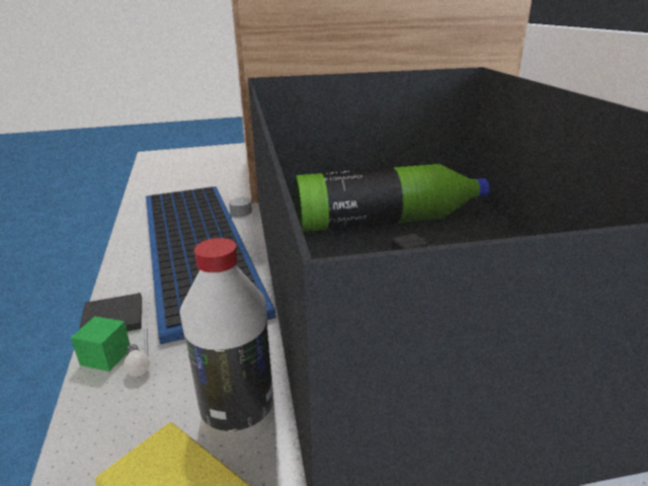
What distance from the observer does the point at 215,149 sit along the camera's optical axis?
46.23 inches

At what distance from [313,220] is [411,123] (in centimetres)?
27.4

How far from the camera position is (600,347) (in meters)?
0.295

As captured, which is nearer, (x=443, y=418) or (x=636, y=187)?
(x=443, y=418)

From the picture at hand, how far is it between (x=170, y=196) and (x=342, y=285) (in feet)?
2.253

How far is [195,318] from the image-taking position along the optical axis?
351mm

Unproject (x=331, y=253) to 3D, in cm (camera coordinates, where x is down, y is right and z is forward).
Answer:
(1.5, 1.1, 68.6)

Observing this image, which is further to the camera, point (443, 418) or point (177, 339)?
point (177, 339)

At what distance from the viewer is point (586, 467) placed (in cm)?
35.2

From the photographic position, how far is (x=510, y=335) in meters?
0.276

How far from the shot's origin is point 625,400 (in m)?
0.324

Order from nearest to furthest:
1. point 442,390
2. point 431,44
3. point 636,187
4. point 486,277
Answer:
1. point 486,277
2. point 442,390
3. point 636,187
4. point 431,44

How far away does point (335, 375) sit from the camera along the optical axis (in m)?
0.264

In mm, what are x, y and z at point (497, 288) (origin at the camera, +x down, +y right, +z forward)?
(24, 94, 257)

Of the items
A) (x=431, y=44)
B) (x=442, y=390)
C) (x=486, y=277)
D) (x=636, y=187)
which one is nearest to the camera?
(x=486, y=277)

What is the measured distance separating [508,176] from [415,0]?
0.318m

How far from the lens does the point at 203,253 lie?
34.4 cm

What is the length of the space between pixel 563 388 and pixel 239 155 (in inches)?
37.11

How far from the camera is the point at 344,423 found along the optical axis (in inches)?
11.15

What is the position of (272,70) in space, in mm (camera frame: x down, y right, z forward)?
(-278, -82, 766)

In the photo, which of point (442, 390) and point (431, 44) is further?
point (431, 44)

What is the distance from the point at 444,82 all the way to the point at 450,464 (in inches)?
25.89
